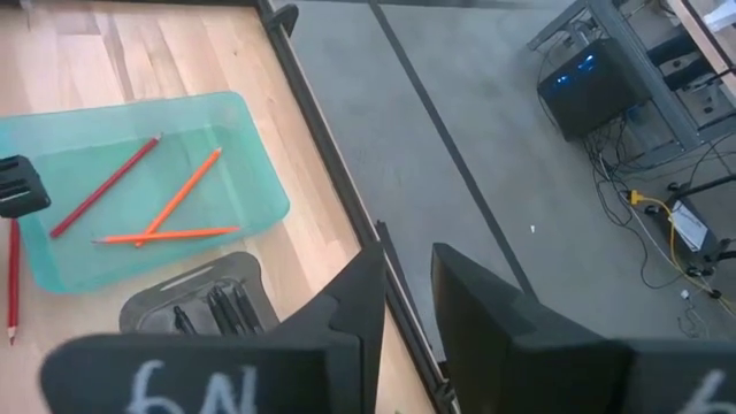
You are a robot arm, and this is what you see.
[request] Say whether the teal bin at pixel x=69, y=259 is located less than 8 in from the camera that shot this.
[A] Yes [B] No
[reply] [B] No
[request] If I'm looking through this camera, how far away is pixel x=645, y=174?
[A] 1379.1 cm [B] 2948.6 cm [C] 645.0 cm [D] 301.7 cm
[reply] [D] 301.7 cm
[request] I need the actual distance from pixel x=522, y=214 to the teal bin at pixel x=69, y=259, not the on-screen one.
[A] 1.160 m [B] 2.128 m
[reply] [B] 2.128 m
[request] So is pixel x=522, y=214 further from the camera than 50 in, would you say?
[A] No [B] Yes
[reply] [B] Yes
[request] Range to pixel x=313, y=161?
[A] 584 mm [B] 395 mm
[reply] [A] 584 mm
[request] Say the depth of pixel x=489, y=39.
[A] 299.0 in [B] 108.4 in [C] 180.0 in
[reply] [B] 108.4 in
